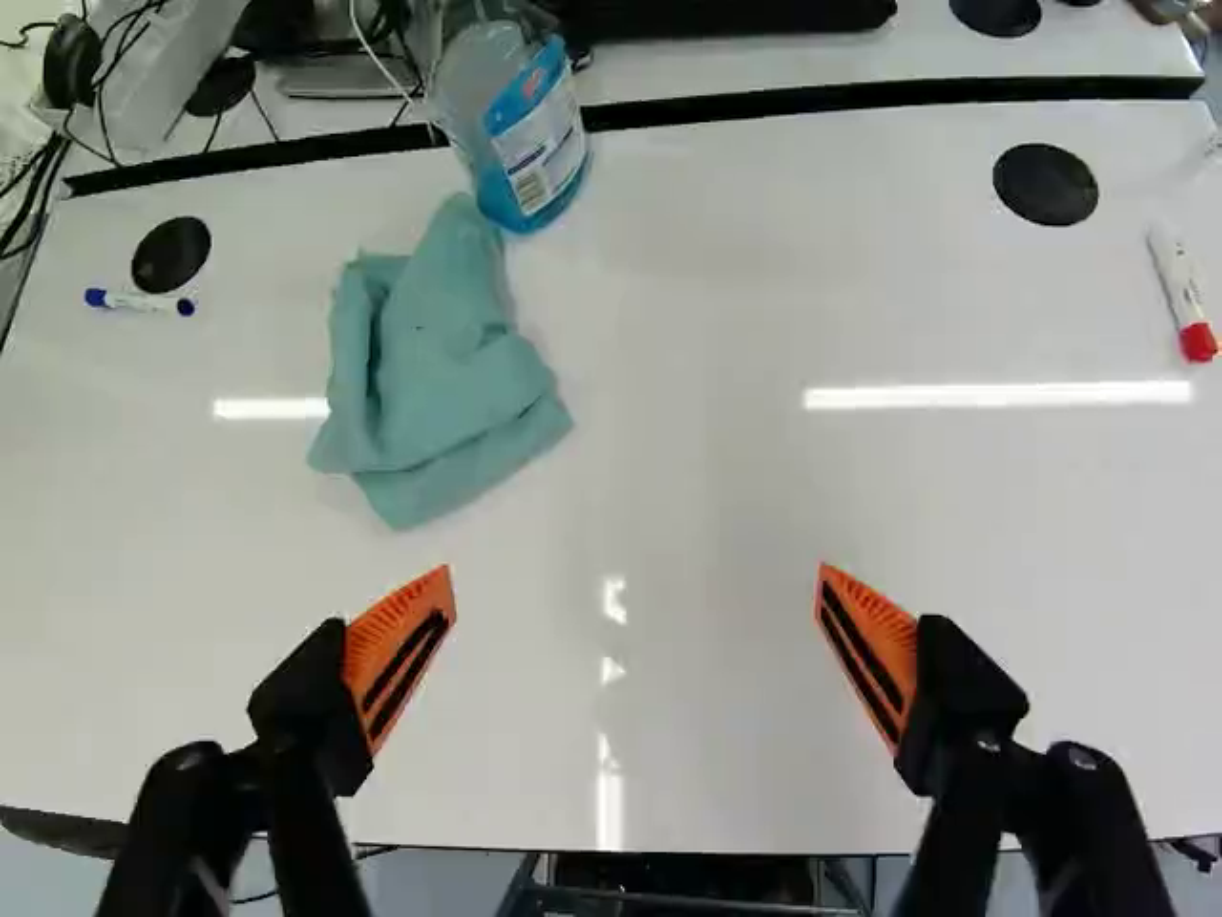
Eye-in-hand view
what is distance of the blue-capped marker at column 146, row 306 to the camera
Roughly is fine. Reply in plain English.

The distance from the camera to the blue-capped marker at column 146, row 306 is 42 centimetres.

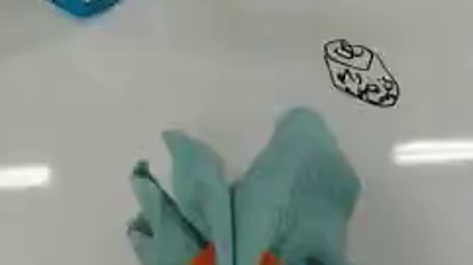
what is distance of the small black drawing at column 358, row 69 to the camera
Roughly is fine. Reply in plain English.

The distance from the camera to the small black drawing at column 358, row 69 is 39 centimetres.

